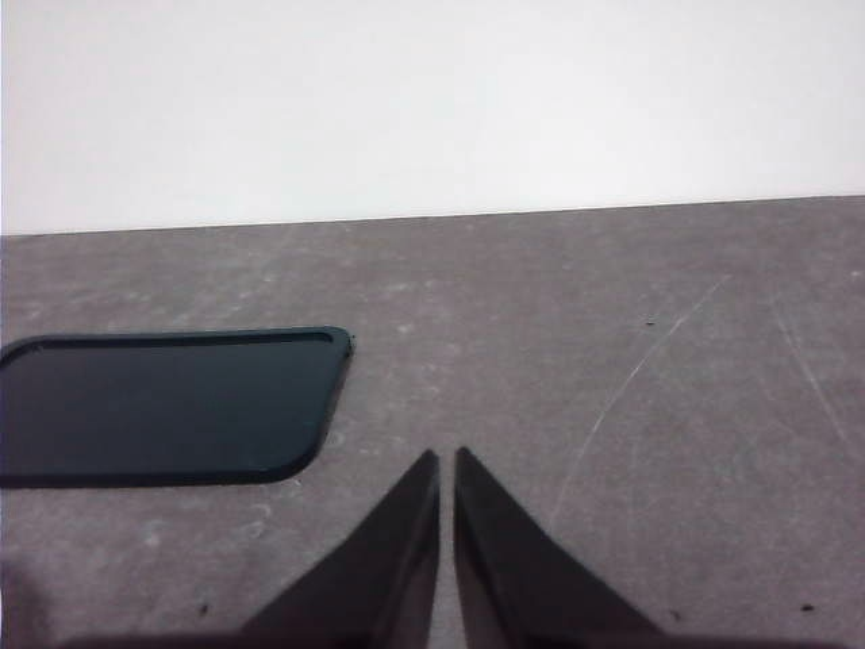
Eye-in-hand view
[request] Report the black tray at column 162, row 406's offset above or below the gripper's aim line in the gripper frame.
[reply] 12.0 centimetres down
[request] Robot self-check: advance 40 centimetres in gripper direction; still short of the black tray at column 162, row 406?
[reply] No
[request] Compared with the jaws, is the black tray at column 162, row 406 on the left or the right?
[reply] left
